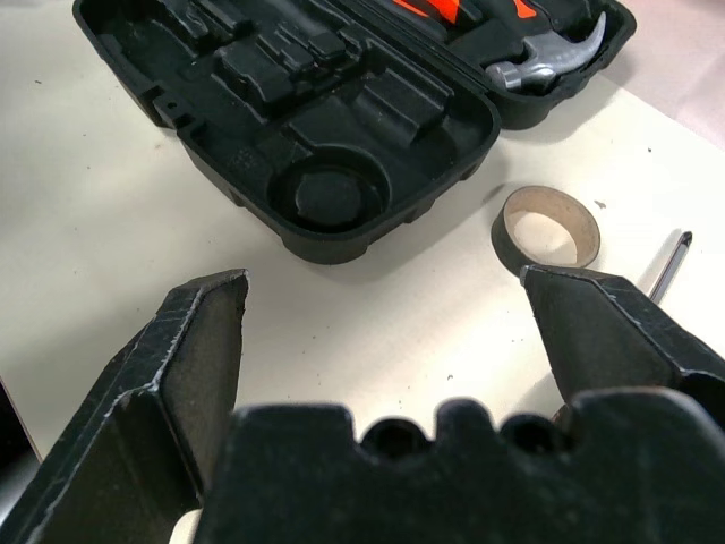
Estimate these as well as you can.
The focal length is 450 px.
Of the pair the surface at (495,398) and the surface at (623,256), the one farther out is the surface at (623,256).
Along the camera's viewing axis, the surface at (659,215) is 25.7cm out.
Seen from the camera, the surface at (489,47) lies at a depth of 28.1cm.
From the lens, the surface at (316,512) is about 4.2cm away.
The surface at (651,371) lies at roughly 6.3cm from the camera.
From the lens, the surface at (394,103) is about 26.0cm away.
The estimated distance from the surface at (651,371) to the surface at (659,215) is 23.9cm.
